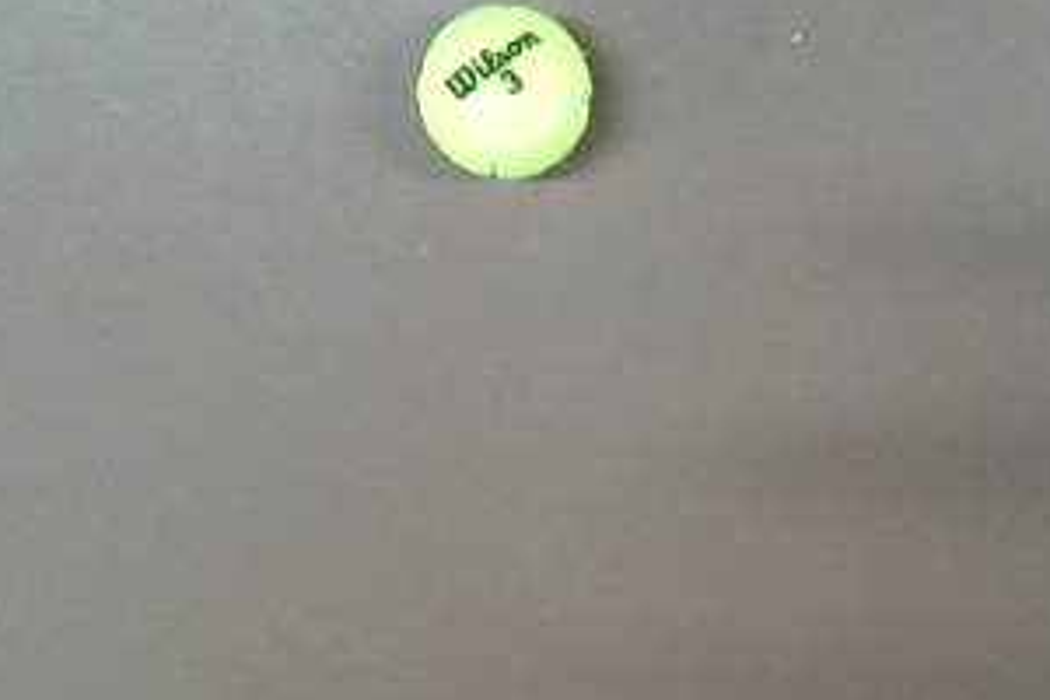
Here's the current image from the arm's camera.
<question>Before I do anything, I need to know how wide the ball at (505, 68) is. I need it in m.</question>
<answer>0.067 meters</answer>
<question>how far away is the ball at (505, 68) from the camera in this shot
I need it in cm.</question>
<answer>52.0 centimeters</answer>
